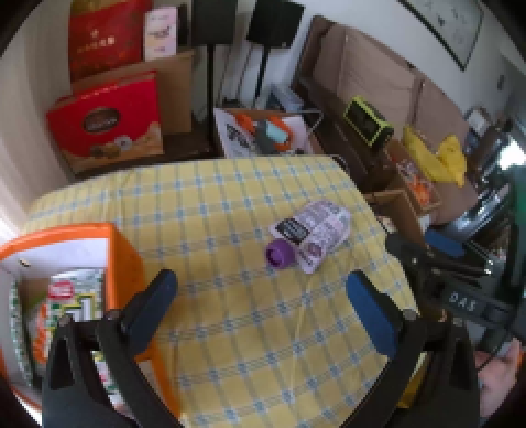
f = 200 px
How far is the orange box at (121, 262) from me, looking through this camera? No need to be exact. 129 millimeters
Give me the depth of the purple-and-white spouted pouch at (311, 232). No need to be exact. 235 millimeters
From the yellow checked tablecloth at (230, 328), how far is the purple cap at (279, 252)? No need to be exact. 92 millimeters
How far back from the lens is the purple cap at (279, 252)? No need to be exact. 204 millimeters
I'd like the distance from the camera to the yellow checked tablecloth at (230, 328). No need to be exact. 173 millimeters
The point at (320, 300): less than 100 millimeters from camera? No
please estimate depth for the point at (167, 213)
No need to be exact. 232 millimeters
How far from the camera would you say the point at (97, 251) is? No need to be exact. 149 millimeters
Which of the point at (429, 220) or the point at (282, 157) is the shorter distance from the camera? The point at (282, 157)
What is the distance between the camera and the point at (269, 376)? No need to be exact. 150 millimeters
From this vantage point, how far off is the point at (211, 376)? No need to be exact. 141 millimeters
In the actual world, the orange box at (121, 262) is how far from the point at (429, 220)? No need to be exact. 959 millimeters
